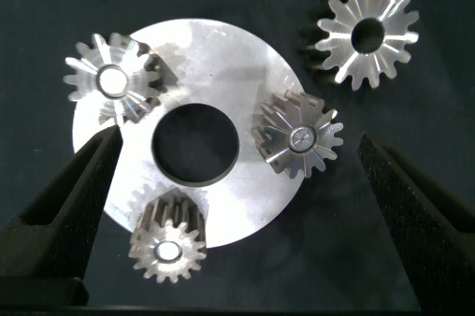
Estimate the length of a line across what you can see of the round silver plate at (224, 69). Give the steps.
Physical span ≈ 10.9 cm
Edge pixels: (201, 211), (229, 24)
Span in the image = √((229 - 201)² + (211 - 24)²) = 189 px
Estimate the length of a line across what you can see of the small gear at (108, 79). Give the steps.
Physical span ≈ 4.2 cm
Edge pixels: (64, 79), (159, 79)
Span in the image = 159 - 64 = 95 px
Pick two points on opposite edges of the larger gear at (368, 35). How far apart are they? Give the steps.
Physical span ≈ 4.3 cm
Edge pixels: (329, 35), (418, 35)
Span in the image = 418 - 329 = 89 px
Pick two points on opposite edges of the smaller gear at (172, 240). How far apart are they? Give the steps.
Physical span ≈ 3.9 cm
Edge pixels: (131, 240), (204, 240)
Span in the image = 204 - 131 = 73 px
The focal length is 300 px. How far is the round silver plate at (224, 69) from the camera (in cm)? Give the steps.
Distance from the camera = focal length · physical span / span in the image = 300 · 10.9 / 189 = 17.3 cm
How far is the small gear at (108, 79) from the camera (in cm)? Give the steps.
Distance from the camera = focal length · physical span / span in the image = 300 · 4.2 / 95 = 13.3 cm
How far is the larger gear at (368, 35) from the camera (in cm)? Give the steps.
Distance from the camera = focal length · physical span / span in the image = 300 · 4.3 / 89 = 14.5 cm
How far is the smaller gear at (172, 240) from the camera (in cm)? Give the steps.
Distance from the camera = focal length · physical span / span in the image = 300 · 3.9 / 73 = 16.0 cm
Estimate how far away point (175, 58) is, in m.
0.160
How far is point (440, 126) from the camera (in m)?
0.189
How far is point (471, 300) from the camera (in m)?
0.067
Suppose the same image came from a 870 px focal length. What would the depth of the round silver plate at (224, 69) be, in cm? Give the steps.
Distance from the camera = focal length · physical span / span in the image = 870 · 10.9 / 189 = 50.2 cm
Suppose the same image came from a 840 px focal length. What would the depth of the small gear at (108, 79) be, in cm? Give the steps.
Distance from the camera = focal length · physical span / span in the image = 840 · 4.2 / 95 = 37.1 cm
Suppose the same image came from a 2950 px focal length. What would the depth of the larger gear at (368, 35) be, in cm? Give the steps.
Distance from the camera = focal length · physical span / span in the image = 2950 · 4.3 / 89 = 142.5 cm
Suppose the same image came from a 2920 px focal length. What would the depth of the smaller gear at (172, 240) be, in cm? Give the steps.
Distance from the camera = focal length · physical span / span in the image = 2920 · 3.9 / 73 = 156.0 cm
